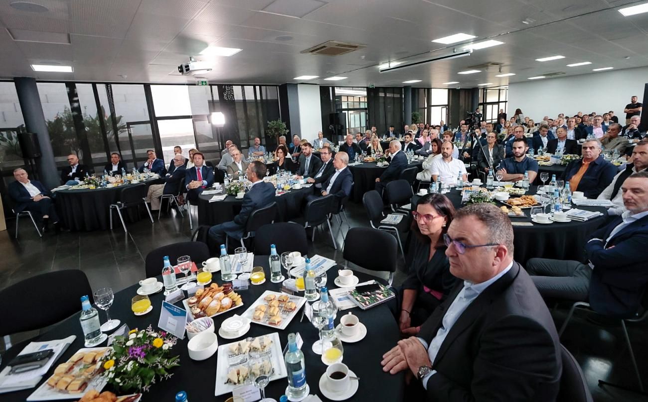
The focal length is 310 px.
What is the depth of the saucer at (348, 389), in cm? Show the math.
Endpoints: (318, 385), (359, 385)
Actual span: about 16.3 cm
Apparent span = 359 - 318 = 41 px
Distance from the camera = focal length * actual span / apparent span = 310 * 16.3 / 41 = 123.2 cm
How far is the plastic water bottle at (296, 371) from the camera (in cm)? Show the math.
Endpoints: (295, 333), (297, 401)
Actual span: about 27.9 cm
Apparent span = sqrt((297 - 295)^2 + (401 - 333)^2) = 68 px
Distance from the camera = focal length * actual span / apparent span = 310 * 27.9 / 68 = 127.2 cm
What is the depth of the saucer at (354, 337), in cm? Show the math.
Endpoints: (336, 334), (367, 332)
Actual span: about 15.9 cm
Apparent span = sqrt((367 - 336)^2 + (334 - 332)^2) = 31 px
Distance from the camera = focal length * actual span / apparent span = 310 * 15.9 / 31 = 159.0 cm
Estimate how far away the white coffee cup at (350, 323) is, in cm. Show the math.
Endpoints: (349, 312), (349, 336)
Actual span: about 12.7 cm
Apparent span = 336 - 312 = 24 px
Distance from the camera = focal length * actual span / apparent span = 310 * 12.7 / 24 = 164.0 cm
